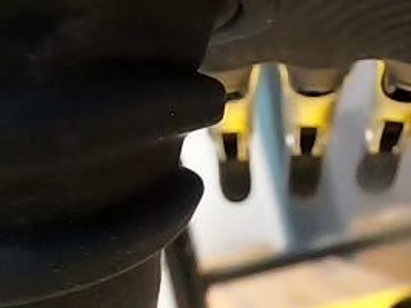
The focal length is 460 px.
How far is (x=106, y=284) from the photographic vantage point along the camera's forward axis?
5.8 cm

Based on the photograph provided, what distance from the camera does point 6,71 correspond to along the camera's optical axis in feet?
0.157

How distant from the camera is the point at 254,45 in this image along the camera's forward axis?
0.088 meters

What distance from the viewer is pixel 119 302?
0.199 ft

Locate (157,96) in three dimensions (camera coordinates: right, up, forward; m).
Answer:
(-0.005, 0.006, 0.055)

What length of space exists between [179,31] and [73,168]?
21mm

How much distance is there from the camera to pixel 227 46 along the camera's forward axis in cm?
9.0

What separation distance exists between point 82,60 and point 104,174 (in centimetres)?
1.2

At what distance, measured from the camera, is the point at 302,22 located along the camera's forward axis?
0.079 meters

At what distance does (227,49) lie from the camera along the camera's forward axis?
9.1cm

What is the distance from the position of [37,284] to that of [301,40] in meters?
0.059

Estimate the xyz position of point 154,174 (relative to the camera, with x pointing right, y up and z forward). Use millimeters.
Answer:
(-6, -3, 61)

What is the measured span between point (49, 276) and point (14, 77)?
2.0 cm

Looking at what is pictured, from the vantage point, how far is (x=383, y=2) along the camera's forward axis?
2.92 inches

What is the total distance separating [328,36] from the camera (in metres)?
0.083

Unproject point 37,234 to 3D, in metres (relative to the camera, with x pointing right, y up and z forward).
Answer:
(-0.018, -0.009, 0.051)

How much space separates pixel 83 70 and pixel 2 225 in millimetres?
18
